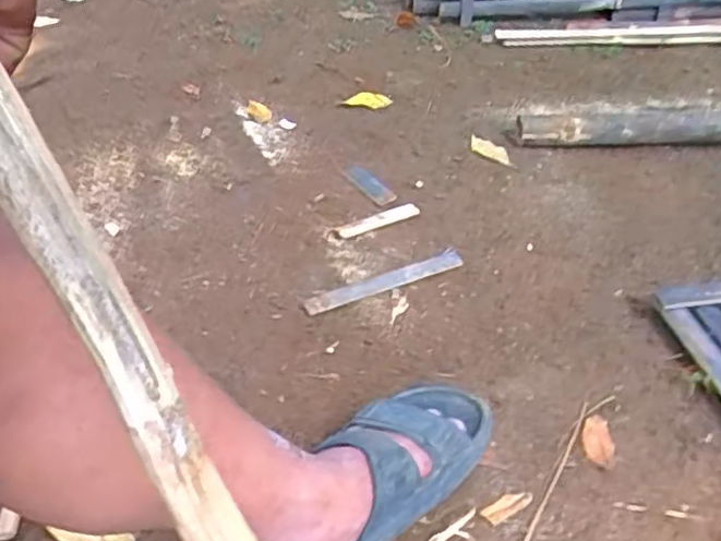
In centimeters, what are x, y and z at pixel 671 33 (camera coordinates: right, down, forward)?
(73.6, -56.3, 164.9)

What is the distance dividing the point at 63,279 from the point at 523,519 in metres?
0.549

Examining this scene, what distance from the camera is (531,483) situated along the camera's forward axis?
2.267 feet

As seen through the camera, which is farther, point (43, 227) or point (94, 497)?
point (94, 497)

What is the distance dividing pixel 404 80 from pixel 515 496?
93.9 cm

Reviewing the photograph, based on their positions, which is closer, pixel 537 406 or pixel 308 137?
pixel 537 406

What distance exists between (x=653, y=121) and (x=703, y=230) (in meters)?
0.254

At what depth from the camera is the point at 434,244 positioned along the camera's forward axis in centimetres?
97.2

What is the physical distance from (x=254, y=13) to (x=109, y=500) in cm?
143.1

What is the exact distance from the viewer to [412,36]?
159.0 centimetres

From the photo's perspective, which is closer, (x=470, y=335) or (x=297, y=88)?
(x=470, y=335)

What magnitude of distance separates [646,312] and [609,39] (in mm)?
988

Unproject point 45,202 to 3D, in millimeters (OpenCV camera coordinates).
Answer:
(-111, -24, 236)

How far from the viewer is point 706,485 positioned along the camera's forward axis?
70.5 cm

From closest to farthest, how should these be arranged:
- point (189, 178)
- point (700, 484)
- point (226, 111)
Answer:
point (700, 484) < point (189, 178) < point (226, 111)

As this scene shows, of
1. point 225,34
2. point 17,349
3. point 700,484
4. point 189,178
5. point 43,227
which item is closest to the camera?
point 43,227

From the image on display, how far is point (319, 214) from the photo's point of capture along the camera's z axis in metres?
1.032

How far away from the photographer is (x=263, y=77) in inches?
54.43

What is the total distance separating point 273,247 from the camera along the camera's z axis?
3.201ft

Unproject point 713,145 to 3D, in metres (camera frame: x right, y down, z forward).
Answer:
(0.615, -0.218, 1.218)

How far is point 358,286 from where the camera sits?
2.994 ft

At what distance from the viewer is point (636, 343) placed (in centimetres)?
86.0

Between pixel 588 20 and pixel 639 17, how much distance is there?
0.128 m
